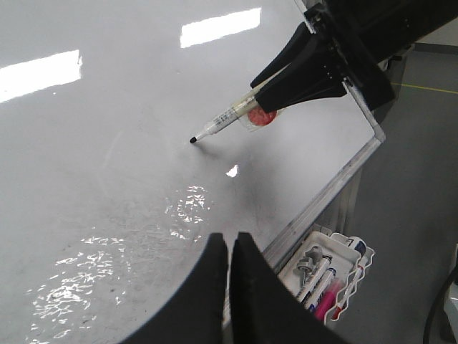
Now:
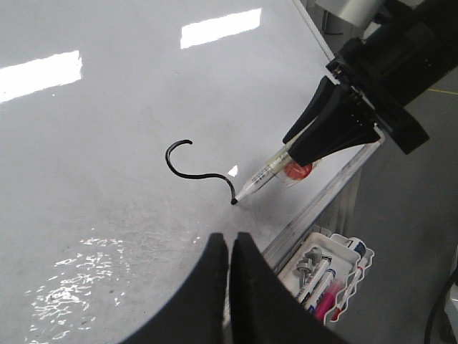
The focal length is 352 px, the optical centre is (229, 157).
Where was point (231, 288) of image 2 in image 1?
on the gripper
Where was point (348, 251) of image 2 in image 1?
[348, 250]
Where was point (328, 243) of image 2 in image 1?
[329, 242]
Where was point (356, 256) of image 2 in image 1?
[356, 255]
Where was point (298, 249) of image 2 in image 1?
[299, 248]
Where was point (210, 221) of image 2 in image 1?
[211, 220]
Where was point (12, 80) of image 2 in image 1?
[13, 79]
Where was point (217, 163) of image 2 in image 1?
[218, 162]
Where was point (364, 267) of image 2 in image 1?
[364, 266]
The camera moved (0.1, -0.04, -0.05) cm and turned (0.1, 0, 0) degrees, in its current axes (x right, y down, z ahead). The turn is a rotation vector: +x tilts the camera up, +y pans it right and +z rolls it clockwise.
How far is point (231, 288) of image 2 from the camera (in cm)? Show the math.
Match in image 1: it moves with the camera, so can't triangulate
Depth ≈ 9.5 cm
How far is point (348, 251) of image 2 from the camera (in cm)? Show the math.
Match in image 1: (348, 250)
Lens distortion: small
Without the rotation = (348, 250) rotated by (-0.1, 0, 0) degrees = (348, 251)
Parallax in x = 348 − 348 = 0 px, too small to triangulate
Depth ≈ 58.9 cm
